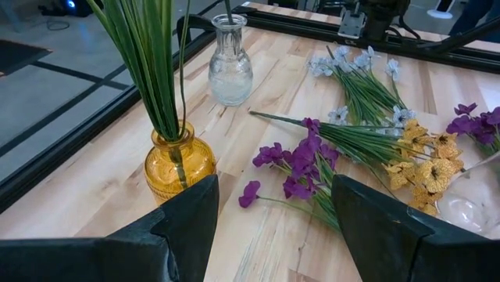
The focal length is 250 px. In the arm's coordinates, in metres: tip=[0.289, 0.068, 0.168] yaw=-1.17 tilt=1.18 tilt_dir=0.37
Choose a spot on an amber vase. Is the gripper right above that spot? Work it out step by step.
Amber vase: pixel (180, 160)
Going straight down, the gripper lands: below the picture
Error right in the picture ≈ -0.065 m
Error up in the picture ≈ 0.074 m
Picture right, in the arm's axes = (cos(yaw), sin(yaw)) = (cos(-1.17), sin(-1.17)) = (0.390, -0.921)
Picture up, in the arm's axes = (-sin(yaw), cos(yaw)) = (0.921, 0.390)
Move = error right · picture right + error up · picture up = -0.065 · (0.390, -0.921) + 0.074 · (0.921, 0.390) = (0.043, 0.089) m
Goal = tip + move = (0.289, 0.068) + (0.043, 0.089) = (0.332, 0.157) m
Length of the move = √(0.043² + 0.089²) = 0.099 m
Lined up (within 0.02 m)? 0.099 ≥ 0.02, so no
